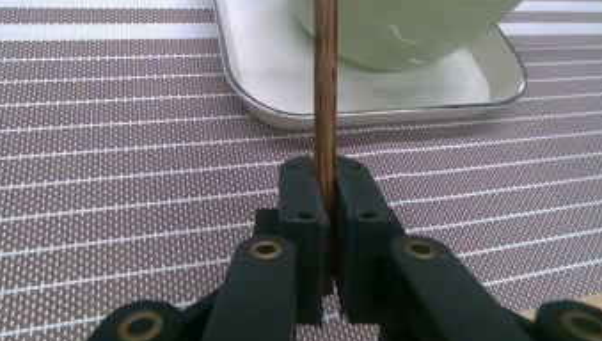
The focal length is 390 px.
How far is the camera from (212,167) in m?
0.156

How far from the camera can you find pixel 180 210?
144 mm

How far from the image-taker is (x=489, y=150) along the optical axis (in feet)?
0.634

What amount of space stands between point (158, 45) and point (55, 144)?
0.223 ft

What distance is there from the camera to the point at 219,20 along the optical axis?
17.1 centimetres

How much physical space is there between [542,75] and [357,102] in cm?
12.4

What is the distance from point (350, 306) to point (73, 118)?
0.447 feet

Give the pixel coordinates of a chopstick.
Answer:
(325, 61)

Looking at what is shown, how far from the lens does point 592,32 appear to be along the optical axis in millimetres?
267

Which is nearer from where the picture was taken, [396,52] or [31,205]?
[31,205]

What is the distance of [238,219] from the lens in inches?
5.82

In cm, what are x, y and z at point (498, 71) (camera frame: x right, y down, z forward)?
(10.4, -5.2, 20.9)

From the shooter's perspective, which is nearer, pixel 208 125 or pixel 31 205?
pixel 31 205

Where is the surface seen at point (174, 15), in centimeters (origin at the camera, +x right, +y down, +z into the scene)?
(-6.5, -8.0, 19.5)

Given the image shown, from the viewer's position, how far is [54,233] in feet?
0.428

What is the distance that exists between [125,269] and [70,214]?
0.030 m

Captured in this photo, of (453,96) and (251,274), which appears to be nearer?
(251,274)

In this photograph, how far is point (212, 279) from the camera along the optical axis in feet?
0.442
